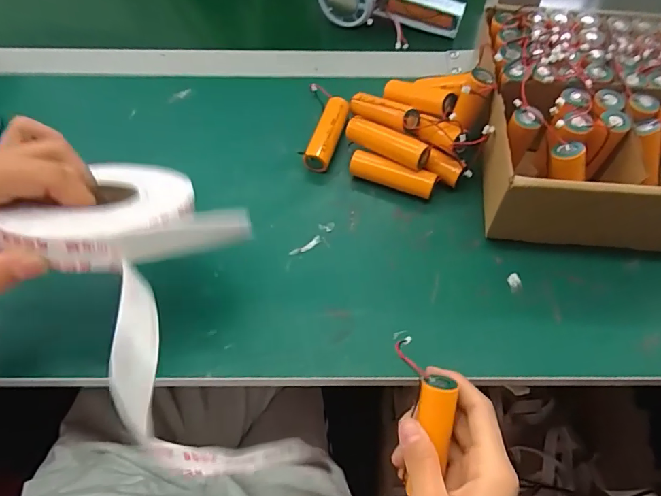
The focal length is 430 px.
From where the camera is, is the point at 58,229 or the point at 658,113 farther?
the point at 658,113

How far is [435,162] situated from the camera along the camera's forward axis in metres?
0.356

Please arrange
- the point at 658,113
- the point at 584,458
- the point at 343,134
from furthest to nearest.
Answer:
the point at 584,458
the point at 343,134
the point at 658,113

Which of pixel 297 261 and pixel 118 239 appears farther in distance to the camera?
pixel 297 261

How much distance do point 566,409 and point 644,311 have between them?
0.484m

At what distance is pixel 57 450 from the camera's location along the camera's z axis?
430 mm

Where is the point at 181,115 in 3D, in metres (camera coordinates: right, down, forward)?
(-0.140, -0.127, 0.438)

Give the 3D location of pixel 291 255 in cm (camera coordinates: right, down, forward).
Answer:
(-2.9, 0.6, 34.4)

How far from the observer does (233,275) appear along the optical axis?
33.9cm

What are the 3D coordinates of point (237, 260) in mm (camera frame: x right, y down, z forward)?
(-70, 10, 344)

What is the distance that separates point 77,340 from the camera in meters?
0.333

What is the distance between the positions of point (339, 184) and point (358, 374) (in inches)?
6.37

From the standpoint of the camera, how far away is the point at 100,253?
0.238 metres

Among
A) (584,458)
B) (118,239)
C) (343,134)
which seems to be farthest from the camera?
(584,458)

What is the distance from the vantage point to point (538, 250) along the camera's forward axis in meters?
0.325

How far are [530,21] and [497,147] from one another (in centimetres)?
12.6

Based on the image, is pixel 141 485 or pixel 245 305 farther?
pixel 141 485

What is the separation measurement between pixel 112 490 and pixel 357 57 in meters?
0.458

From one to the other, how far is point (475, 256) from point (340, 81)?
0.764ft

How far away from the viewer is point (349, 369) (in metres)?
0.292

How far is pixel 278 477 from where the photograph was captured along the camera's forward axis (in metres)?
0.452

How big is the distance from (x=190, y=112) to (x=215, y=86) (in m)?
0.038

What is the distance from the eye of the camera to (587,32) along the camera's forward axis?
33.6cm
